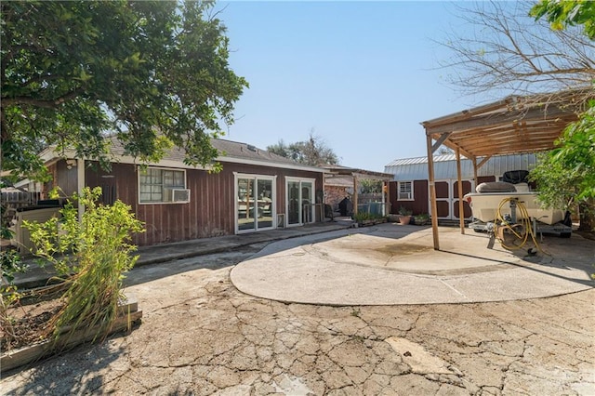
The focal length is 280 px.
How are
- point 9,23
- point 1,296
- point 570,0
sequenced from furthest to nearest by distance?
point 1,296
point 9,23
point 570,0

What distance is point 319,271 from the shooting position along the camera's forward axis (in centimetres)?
479

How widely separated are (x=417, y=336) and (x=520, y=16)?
4392 millimetres

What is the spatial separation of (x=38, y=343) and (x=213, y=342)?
4.83 ft

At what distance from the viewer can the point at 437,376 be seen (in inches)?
79.3

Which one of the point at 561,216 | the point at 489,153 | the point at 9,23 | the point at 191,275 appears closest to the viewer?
the point at 9,23

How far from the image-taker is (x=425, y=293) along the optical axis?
3631 mm

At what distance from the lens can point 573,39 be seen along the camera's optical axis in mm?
3414

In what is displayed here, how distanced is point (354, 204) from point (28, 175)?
11.3 m

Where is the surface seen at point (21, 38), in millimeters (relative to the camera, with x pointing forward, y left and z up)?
(2311, 2296, 1328)

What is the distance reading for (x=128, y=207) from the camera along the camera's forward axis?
2.97 m

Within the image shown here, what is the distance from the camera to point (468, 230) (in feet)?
33.6

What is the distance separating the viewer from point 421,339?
8.25 feet

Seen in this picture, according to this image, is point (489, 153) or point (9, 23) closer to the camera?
point (9, 23)

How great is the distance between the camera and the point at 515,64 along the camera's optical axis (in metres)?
3.92

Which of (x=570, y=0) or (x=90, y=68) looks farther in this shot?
(x=90, y=68)

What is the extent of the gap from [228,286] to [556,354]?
364 centimetres

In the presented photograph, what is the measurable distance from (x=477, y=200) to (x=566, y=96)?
3.94 meters

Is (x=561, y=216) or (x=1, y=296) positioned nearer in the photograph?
(x=1, y=296)

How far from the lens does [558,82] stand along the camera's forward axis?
3764 millimetres

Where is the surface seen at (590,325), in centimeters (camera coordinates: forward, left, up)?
(274, -289, -126)

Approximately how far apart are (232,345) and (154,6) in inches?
122

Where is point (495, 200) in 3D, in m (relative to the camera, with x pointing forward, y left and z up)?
(6.90, -4.91, -0.06)
